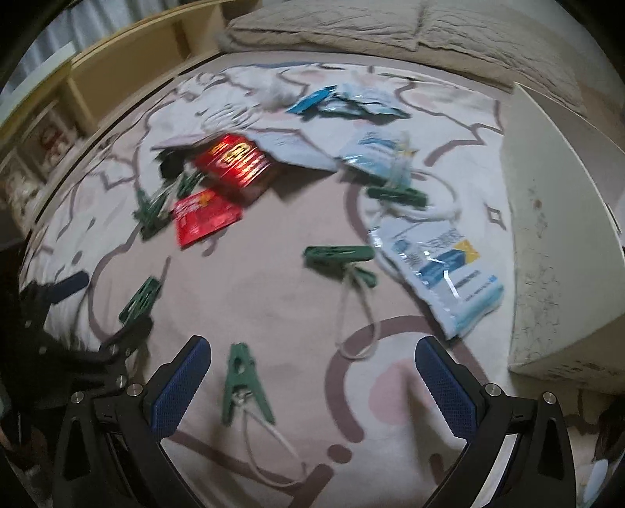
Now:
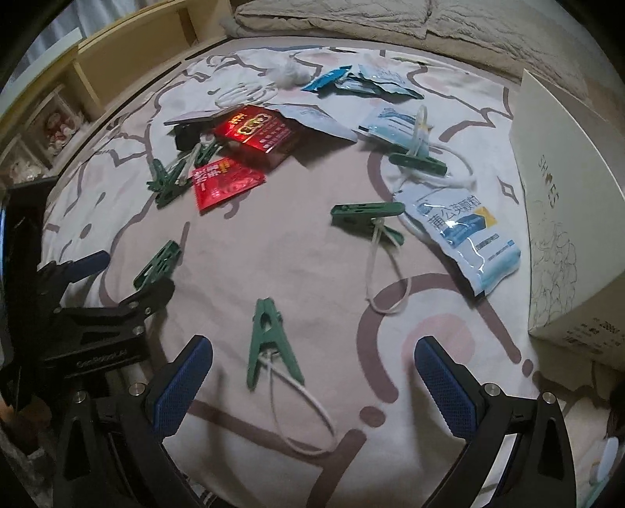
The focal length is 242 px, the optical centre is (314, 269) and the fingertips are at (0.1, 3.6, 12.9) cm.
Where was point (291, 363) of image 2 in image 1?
[263, 403]
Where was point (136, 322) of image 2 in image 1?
[117, 368]
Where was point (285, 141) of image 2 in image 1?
[263, 174]
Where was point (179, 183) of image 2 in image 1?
[161, 216]
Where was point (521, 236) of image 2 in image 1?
[507, 266]
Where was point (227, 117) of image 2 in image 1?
[208, 146]
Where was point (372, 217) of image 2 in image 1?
[341, 261]
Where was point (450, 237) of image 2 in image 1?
[427, 276]
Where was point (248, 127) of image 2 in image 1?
[228, 158]
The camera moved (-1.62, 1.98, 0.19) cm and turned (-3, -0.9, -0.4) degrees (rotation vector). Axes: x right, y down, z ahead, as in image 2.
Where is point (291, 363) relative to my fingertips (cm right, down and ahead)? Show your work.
Match in image 1: (263, 403)
Lens distortion: too large to triangulate
Depth ≈ 12.3 cm
Right of the camera ≈ -1.2 cm
Down from the camera ≈ 5.0 cm
Offset = (right, down, depth) − fingertips = (-1.2, 5.0, 12.3) − (0.1, 3.6, 12.9) = (-1.3, 1.4, -0.6) cm
Between the fingers? maybe
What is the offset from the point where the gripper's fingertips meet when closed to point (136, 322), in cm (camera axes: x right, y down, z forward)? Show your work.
Match in image 1: (117, 368)
Lens distortion: too large to triangulate
Depth ≈ 11.2 cm
Right of the camera ≈ -10.5 cm
Down from the camera ≈ 3.1 cm
Offset = (right, down, depth) − fingertips = (-10.5, 3.1, 11.2) − (0.1, 3.6, 12.9) = (-10.6, -0.5, -1.7) cm
Between the fingers? no
